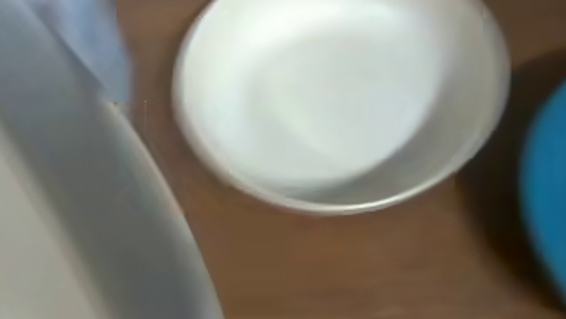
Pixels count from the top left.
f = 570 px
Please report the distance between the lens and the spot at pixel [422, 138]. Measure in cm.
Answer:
Its depth is about 39.5 cm.
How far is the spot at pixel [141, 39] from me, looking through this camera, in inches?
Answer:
Roughly 18.5 in from the viewpoint.
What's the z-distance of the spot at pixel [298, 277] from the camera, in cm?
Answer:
Maybe 36.4 cm.
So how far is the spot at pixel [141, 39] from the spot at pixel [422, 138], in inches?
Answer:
I get 9.4 in.
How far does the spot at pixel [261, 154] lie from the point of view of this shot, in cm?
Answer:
Roughly 40.5 cm.
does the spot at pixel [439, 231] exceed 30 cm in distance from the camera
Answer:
Yes
